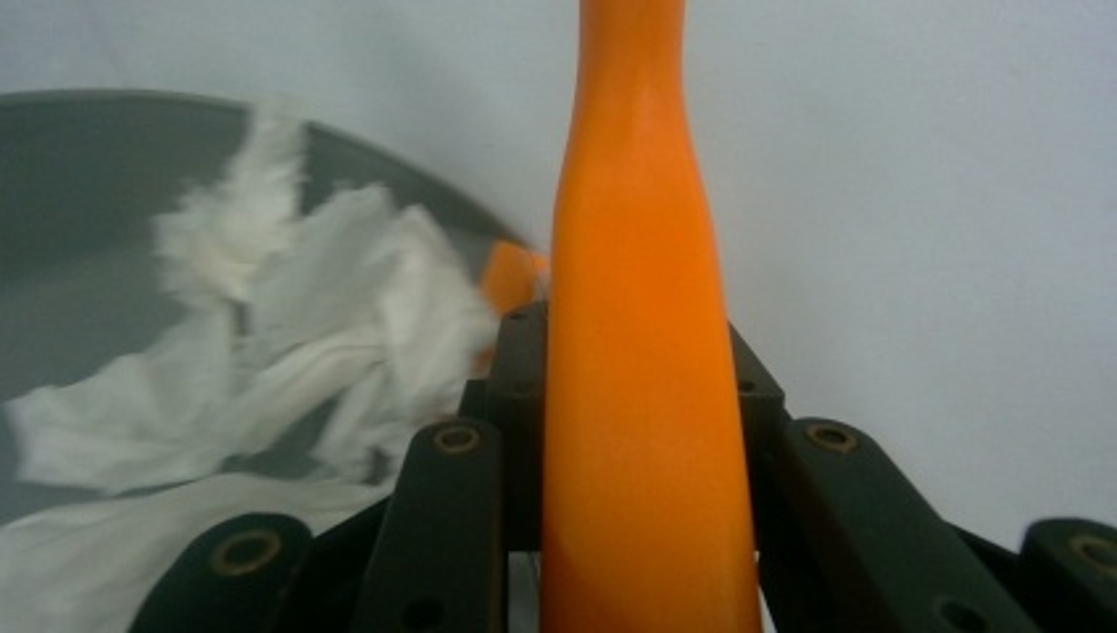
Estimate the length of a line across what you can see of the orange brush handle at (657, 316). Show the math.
True size: about 2.4 cm
Opposite edges: (551, 316), (725, 316)
Apparent size = 725 - 551 = 174 px
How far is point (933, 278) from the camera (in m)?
0.15
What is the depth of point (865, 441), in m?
0.07
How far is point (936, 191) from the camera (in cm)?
16.1
